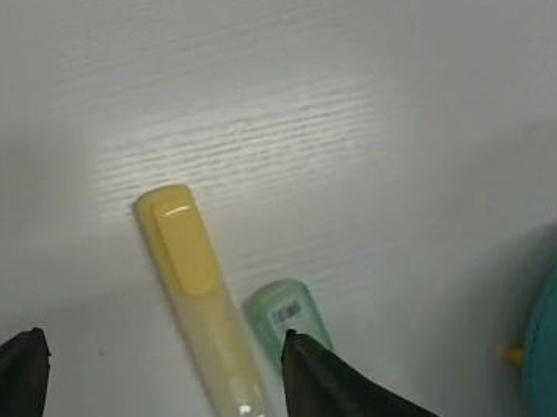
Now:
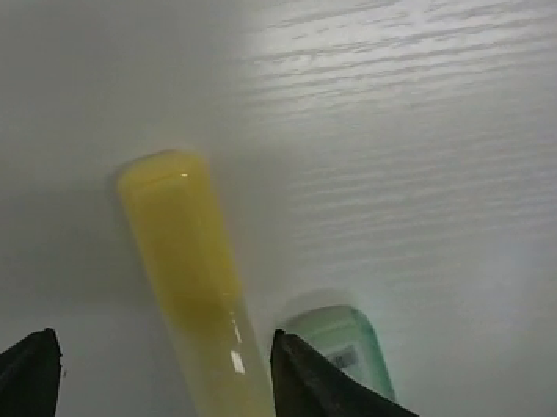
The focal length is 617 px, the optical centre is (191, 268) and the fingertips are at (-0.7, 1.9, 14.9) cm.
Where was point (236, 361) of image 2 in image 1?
[224, 320]
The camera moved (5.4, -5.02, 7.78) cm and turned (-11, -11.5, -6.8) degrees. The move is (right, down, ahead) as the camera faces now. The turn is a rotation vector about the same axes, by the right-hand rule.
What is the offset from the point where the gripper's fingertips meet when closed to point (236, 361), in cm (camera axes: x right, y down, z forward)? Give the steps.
In image 1: (224, 320)
Lens distortion: small
Corrected for the turn = (224, 320) rotated by (11, 11.5, 6.8) degrees = (352, 212)
Shift in y = 212 − 361 = -149 px
Pixels from centre = 212 − 268 = -56 px
Depth = (focal length × move down − pixels from centre × move ahead) ÷ shift = (617 × (-5.02) − (-56) × 7.78) ÷ (-149) = (-3097.34 − (-435.68)) ÷ (-149) = -2661.66 ÷ (-149) = 17.9 cm
Right of the camera = (x − centre x) × depth ÷ focal length = (236 − 191) × 17.9 ÷ 617 = 1.3 cm
Down from the camera = (y − centre y) × depth ÷ focal length = (361 − 268) × 17.9 ÷ 617 = 2.7 cm
Offset = (right, down, depth) − fingertips = (1.3, 2.7, 17.9) − (-0.7, 1.9, 14.9) = (2.0, 0.8, 3.0) cm
Between the fingers? no
